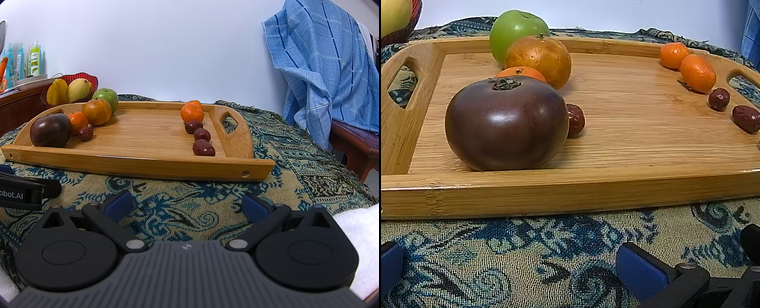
Input: What is the depth value of the spot at pixel x=589, y=71?
Options: 33.2 cm | 104.0 cm | 58.7 cm
Output: 33.2 cm
Input: Quick check: how far is the spot at pixel x=446, y=176 from the dark tomato at x=506, y=123?
Options: 3.8 cm | 8.3 cm | 18.0 cm | 38.9 cm
Output: 3.8 cm
Input: What distance is the wooden tray at x=557, y=193 from the camera at?
Options: 16.0 cm | 27.6 cm
Output: 16.0 cm
Input: Please estimate how far the wooden tray at x=557, y=193 lies from the spot at pixel x=675, y=146.
Options: 16.0 cm | 11.1 cm | 23.0 cm
Output: 11.1 cm
Input: For this image, determine the depth of the dark tomato at x=506, y=123.
Options: 14.9 cm | 9.1 cm | 3.4 cm | 5.6 cm
Output: 14.9 cm
Input: How far from the camera would you say the spot at pixel x=521, y=139 is?
Options: 15.1 cm | 10.0 cm | 6.7 cm | 22.6 cm
Output: 15.1 cm
